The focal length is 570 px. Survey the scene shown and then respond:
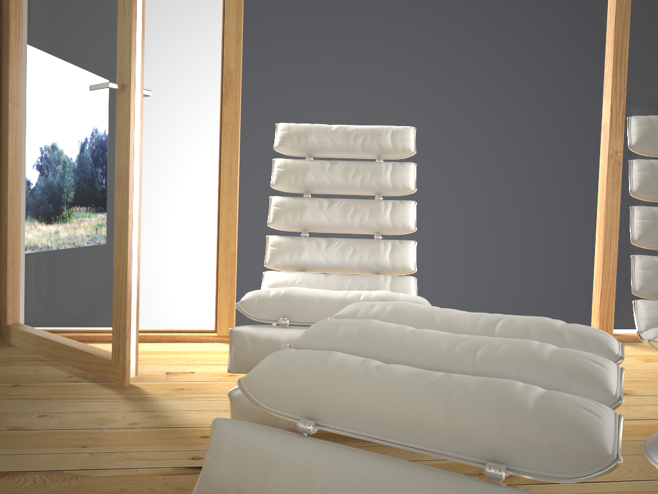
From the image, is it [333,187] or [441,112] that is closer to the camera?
[333,187]

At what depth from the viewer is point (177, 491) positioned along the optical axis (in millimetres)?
1253

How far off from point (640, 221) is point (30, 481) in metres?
1.79

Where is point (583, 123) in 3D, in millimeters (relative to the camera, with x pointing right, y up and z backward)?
(1260, 524, -2816)

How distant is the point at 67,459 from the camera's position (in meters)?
1.39

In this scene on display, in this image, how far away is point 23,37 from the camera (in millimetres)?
2316

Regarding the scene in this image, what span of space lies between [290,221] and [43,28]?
48.3 inches

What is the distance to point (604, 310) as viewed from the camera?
2854 mm

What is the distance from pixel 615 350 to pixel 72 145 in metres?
1.89

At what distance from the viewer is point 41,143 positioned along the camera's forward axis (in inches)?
88.1

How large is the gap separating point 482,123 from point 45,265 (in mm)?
2028

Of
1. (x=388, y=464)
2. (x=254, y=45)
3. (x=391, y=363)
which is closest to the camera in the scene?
(x=388, y=464)

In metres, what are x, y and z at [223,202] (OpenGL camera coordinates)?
(-0.48, 0.12, -2.57)

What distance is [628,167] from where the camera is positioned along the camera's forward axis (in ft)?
9.38

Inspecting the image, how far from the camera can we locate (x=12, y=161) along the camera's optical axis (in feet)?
7.83

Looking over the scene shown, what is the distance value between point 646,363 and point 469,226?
962 mm

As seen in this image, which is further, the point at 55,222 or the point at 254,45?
the point at 254,45

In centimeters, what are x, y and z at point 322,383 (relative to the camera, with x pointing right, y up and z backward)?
(-1, -24, -87)

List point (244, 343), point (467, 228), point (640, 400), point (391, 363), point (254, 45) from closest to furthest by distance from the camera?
point (391, 363)
point (244, 343)
point (640, 400)
point (254, 45)
point (467, 228)

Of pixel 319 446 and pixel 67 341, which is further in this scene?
pixel 67 341

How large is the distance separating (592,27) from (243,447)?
9.07 ft

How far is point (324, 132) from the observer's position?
2.25 meters

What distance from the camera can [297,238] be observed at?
83.8 inches
